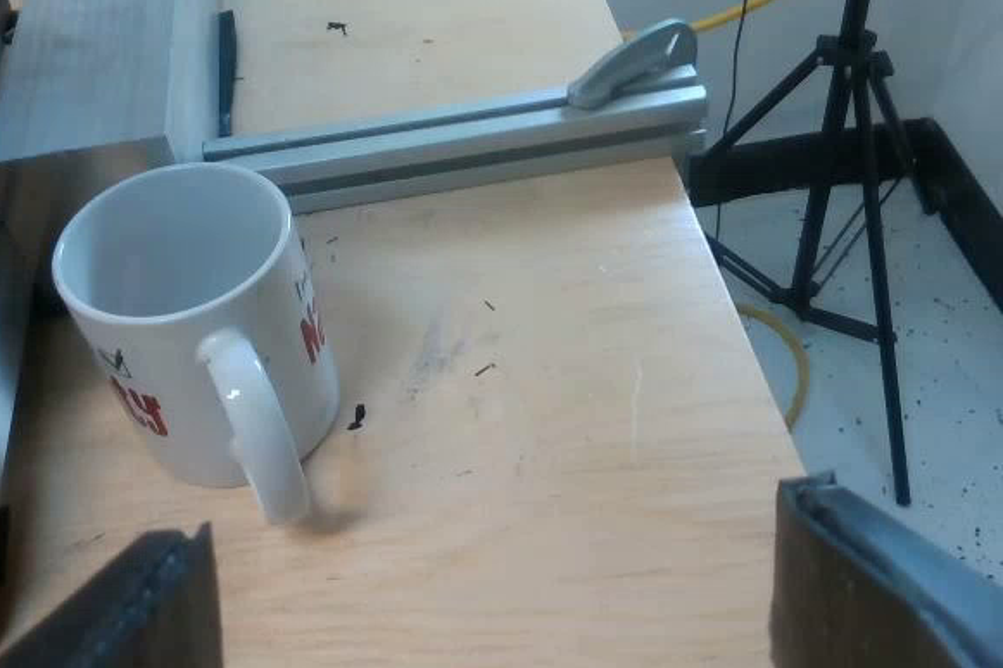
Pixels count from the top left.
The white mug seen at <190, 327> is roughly 7.7 cm across.
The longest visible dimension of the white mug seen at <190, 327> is 12.8 cm.
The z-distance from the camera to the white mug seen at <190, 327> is 33.6 cm.
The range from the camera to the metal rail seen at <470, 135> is 49.0 cm.
